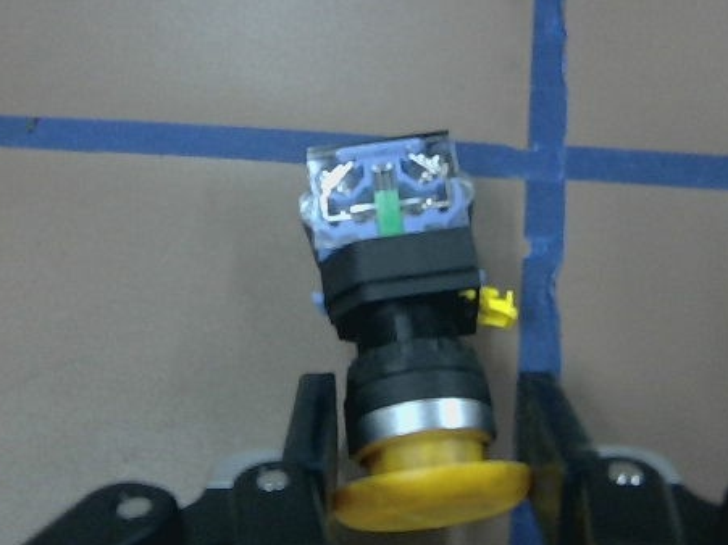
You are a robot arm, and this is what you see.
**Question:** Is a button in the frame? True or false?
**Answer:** true

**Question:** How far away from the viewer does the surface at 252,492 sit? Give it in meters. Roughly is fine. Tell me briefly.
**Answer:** 0.11 m from the camera.

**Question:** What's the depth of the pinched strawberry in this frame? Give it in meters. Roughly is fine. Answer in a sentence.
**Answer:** The camera can't see the pinched strawberry from here.

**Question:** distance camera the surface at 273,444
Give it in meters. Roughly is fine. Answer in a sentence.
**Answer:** The camera is 0.17 m from the surface at 273,444.

